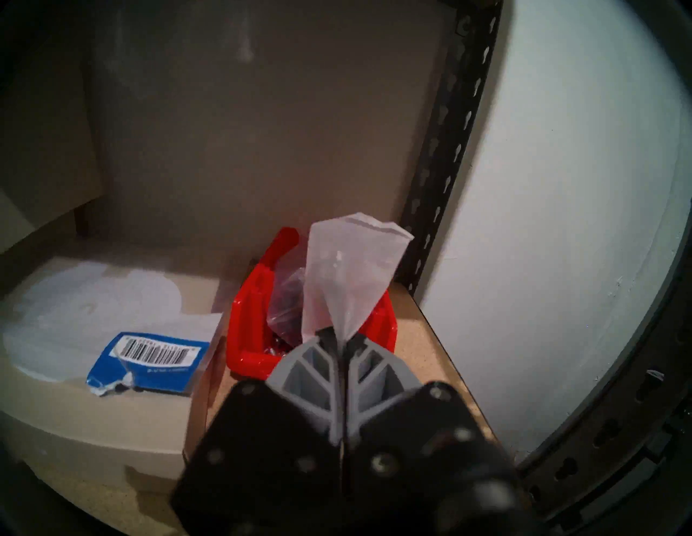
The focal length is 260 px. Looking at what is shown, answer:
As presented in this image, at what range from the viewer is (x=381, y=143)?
315 mm

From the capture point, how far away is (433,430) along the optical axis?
6.2cm

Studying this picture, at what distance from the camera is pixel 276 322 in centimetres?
18.0

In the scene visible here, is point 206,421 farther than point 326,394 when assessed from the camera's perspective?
Yes

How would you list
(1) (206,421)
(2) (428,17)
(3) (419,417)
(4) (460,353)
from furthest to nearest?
(4) (460,353)
(2) (428,17)
(1) (206,421)
(3) (419,417)

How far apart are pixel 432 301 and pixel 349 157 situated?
0.273m

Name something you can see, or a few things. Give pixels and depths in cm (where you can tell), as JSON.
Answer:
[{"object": "blue barcode label", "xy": [150, 359], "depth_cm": 12.3}, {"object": "clear plastic bag", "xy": [348, 277]}, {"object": "red case", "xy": [250, 322], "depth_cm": 17.3}]

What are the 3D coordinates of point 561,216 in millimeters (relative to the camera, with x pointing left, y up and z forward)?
(-369, 84, 398)

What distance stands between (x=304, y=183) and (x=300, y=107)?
0.088 m

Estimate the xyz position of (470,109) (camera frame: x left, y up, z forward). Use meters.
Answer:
(-0.142, 0.176, 0.272)

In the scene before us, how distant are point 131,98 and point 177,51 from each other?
0.077m

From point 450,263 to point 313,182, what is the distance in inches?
9.62

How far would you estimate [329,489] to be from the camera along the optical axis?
48mm

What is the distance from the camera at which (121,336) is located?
130mm

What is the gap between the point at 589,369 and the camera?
0.614m

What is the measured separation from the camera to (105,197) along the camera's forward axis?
0.966ft

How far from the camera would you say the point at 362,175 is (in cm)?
33.0

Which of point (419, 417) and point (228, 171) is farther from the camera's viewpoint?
point (228, 171)
